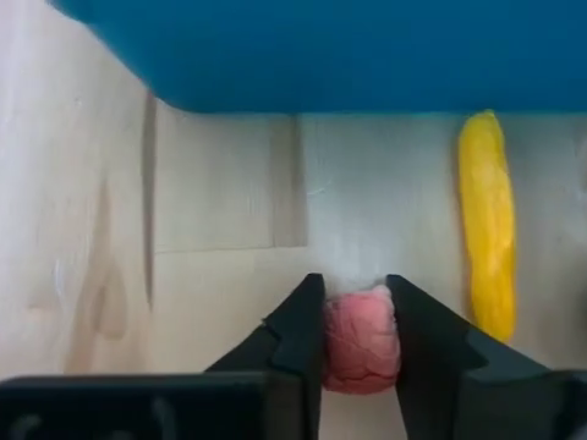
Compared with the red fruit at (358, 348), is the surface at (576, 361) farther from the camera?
yes
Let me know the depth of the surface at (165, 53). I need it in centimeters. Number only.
8.8
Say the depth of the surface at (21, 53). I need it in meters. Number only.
0.132
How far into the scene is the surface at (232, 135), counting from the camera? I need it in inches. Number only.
5.0
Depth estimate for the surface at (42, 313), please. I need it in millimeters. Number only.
115
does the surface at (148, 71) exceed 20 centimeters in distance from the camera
no
